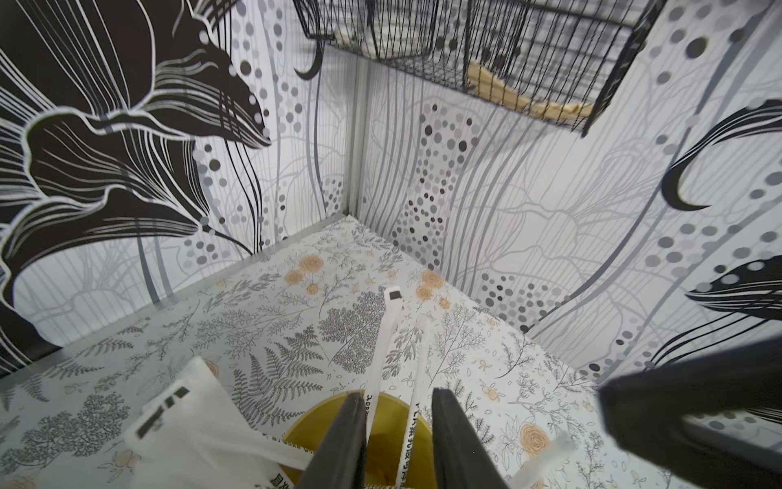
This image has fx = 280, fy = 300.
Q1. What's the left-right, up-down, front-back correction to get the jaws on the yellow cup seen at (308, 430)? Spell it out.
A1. left by six centimetres, then down by nine centimetres, then forward by four centimetres

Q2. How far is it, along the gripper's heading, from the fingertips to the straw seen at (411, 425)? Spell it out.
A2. four centimetres

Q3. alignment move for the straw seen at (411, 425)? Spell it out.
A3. right by one centimetre, then down by eight centimetres

